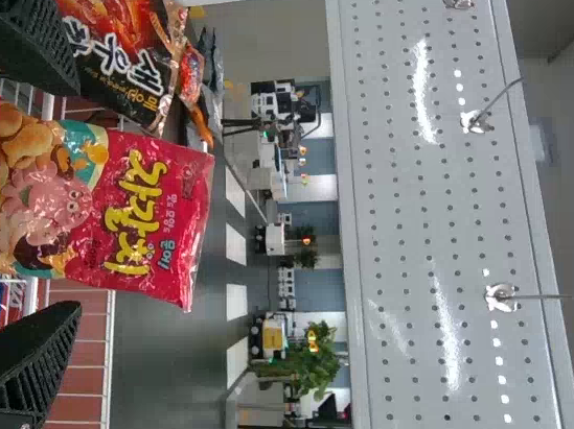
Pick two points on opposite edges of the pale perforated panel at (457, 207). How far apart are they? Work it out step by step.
True span ≈ 19.1 cm
Edges: (340, 216), (541, 202)
Apparent span = √((541 - 340)² + (216 - 202)²) = 201 px
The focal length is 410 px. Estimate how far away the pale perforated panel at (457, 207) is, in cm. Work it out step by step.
Depth = focal length × true span / apparent span = 410 × 19.1 / 201 = 39.0 cm
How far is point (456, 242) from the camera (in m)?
0.395
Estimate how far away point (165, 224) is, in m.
0.424
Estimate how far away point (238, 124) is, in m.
2.431
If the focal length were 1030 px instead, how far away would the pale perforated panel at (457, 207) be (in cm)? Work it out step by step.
Depth = focal length × true span / apparent span = 1030 × 19.1 / 201 = 97.9 cm
